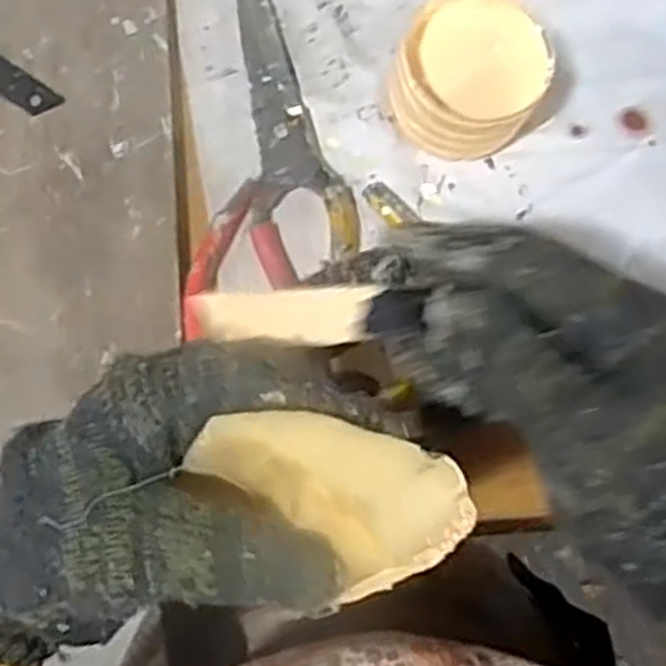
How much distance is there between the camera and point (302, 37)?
0.422 meters

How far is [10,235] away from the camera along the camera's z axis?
0.391 metres

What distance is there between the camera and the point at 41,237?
0.392 m

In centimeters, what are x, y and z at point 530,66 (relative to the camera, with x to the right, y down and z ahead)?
(8.5, -11.7, 37.7)

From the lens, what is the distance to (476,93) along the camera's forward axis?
381mm

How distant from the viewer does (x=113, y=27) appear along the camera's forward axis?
0.406 metres

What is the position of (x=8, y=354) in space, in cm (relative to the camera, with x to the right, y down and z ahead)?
(-14.4, 0.8, 38.4)

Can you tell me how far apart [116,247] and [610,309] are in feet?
0.709

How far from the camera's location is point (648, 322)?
28.3 cm

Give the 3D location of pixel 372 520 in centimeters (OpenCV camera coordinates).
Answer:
(0.9, 4.9, 25.1)

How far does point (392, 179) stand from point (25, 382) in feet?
0.626

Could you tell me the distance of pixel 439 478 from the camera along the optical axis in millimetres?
263

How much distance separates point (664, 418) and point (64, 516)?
0.176 meters

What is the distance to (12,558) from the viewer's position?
257 mm

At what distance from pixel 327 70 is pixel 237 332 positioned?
0.190m

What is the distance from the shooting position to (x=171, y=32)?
1.351 feet

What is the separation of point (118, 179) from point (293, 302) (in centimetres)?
15.0
